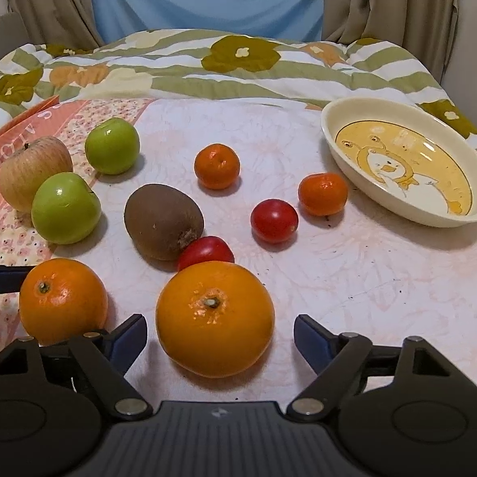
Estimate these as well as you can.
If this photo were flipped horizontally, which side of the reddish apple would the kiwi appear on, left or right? left
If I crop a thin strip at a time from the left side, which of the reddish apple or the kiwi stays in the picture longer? the kiwi
